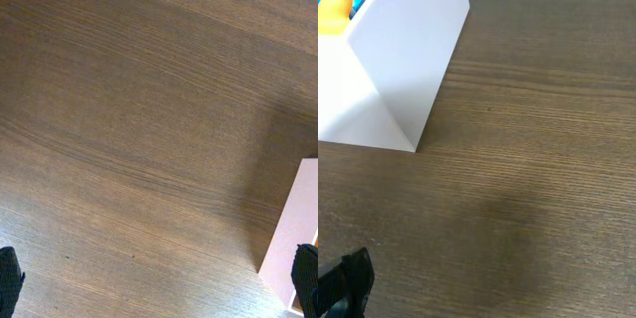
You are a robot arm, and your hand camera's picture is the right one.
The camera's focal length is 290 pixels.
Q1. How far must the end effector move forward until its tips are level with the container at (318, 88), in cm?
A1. Estimated 10.3 centimeters.

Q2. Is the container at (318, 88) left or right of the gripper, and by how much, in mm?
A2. Roughly 117 millimeters left.

